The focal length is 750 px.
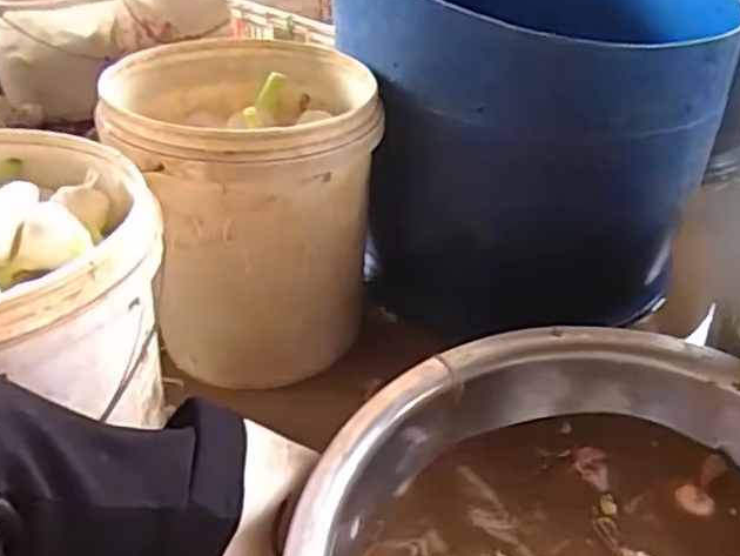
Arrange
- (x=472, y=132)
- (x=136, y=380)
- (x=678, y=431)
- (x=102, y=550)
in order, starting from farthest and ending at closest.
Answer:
1. (x=472, y=132)
2. (x=678, y=431)
3. (x=136, y=380)
4. (x=102, y=550)

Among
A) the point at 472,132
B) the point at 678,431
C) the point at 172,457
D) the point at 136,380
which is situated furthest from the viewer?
the point at 472,132

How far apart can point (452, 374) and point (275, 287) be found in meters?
0.26

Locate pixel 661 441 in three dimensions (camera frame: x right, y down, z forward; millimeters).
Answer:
(331, 185, 820)

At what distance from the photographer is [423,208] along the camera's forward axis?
43.67 inches

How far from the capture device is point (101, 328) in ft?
2.21

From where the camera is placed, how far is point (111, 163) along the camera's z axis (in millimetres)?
783

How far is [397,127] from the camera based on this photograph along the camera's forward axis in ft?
3.25

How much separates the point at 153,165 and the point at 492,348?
1.377 feet

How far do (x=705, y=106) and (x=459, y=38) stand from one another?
0.36 meters

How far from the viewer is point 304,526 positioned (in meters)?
0.65

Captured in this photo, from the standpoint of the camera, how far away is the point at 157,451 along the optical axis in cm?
62.5

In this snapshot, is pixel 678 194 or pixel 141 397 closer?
pixel 141 397

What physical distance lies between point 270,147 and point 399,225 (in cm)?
35.8

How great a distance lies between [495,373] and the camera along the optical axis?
2.762ft

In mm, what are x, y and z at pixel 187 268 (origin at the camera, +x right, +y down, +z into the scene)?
(-207, -14, 932)

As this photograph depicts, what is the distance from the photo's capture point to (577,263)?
3.741 ft

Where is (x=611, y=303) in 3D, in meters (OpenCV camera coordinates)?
(0.400, 0.043, 1.198)

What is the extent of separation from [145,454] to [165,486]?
0.093 ft

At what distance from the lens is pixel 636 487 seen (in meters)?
0.78

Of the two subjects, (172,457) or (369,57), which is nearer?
(172,457)

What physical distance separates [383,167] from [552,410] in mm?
418

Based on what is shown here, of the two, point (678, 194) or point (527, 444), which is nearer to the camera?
point (527, 444)
